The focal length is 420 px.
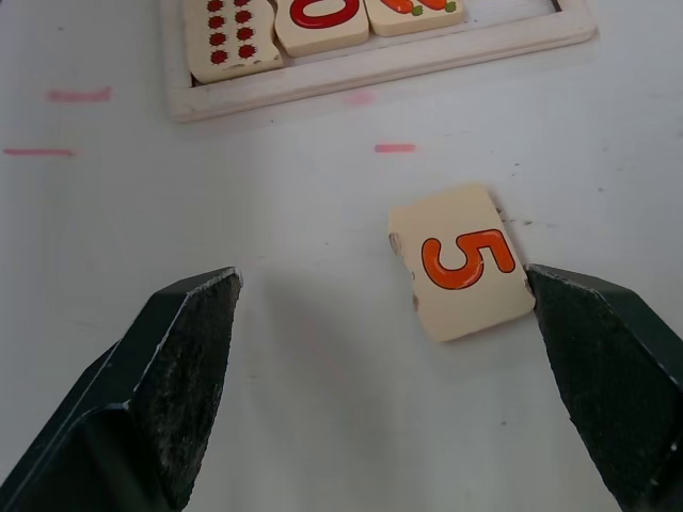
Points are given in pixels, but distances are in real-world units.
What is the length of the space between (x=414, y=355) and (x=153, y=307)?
60mm

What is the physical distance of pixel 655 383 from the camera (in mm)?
60

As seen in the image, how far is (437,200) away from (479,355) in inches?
1.59

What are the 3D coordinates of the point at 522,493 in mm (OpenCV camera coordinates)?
(40, 52, 90)

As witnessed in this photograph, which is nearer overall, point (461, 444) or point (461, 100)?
point (461, 444)

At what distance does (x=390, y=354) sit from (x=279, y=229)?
4.4 centimetres

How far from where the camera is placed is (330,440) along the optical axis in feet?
0.317

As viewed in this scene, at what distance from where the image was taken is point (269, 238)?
0.111 m

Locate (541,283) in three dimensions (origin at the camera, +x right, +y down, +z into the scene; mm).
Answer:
(46, 6, 94)

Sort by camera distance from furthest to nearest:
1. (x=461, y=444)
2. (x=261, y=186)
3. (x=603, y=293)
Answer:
(x=261, y=186) → (x=461, y=444) → (x=603, y=293)

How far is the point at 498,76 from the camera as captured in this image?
4.70 inches

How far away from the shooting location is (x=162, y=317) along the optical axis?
0.068 m

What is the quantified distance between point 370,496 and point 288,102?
0.107m

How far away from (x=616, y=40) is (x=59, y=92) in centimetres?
17.3

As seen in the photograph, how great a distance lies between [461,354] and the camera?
0.099 metres

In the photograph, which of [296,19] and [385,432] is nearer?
[385,432]

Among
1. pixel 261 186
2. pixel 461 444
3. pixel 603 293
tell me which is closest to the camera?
pixel 603 293

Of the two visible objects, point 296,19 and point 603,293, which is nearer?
point 603,293

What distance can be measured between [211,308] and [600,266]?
93mm

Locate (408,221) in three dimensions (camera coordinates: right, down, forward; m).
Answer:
(0.018, -0.009, 0.107)

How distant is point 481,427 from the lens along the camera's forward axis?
0.310 feet

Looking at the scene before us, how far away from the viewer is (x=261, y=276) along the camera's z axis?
0.108 m

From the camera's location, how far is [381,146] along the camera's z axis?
0.117 meters
